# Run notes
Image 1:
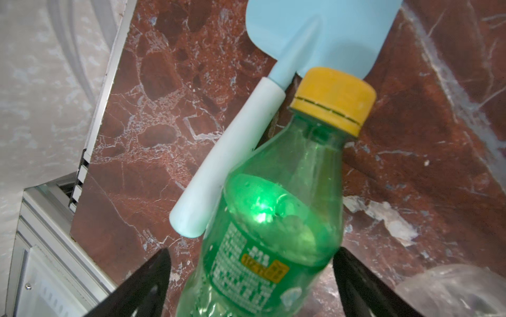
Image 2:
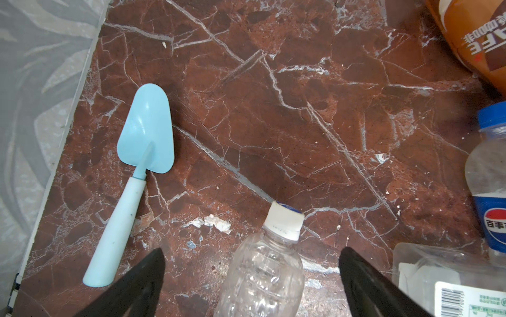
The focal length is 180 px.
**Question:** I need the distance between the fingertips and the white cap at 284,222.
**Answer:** 57mm.

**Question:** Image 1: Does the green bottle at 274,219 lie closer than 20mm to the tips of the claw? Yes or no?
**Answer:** No.

